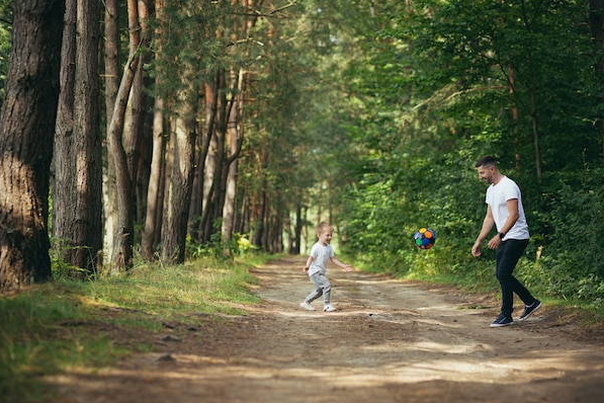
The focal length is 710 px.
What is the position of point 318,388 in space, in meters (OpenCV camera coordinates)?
(0.12, 1.38, 5.29)

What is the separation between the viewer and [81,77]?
13.0 metres

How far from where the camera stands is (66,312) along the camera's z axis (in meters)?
7.10

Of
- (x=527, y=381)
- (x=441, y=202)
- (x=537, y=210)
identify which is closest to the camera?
(x=527, y=381)

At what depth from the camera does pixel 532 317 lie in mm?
10970

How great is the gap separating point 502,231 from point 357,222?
2489 cm

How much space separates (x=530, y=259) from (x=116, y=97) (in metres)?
10.3

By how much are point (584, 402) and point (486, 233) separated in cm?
580

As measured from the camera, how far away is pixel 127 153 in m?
17.2

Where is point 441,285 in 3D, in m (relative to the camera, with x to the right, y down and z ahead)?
(3.80, 2.27, 19.47)

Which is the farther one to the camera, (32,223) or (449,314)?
(449,314)

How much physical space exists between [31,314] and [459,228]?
16511 millimetres

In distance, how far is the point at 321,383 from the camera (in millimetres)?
5488

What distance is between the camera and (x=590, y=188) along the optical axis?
14937 millimetres

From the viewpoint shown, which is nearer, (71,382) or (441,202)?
(71,382)

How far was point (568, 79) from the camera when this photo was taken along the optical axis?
57.6 ft

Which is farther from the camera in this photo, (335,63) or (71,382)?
(335,63)

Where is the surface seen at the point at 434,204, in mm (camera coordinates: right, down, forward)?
(4205, 80, 22677)

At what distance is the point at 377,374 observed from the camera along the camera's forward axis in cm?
598

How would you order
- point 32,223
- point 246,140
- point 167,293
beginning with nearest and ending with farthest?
1. point 32,223
2. point 167,293
3. point 246,140

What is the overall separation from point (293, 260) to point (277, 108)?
730 inches

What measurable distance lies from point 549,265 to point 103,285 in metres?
8.95

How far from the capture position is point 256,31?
84.1 feet
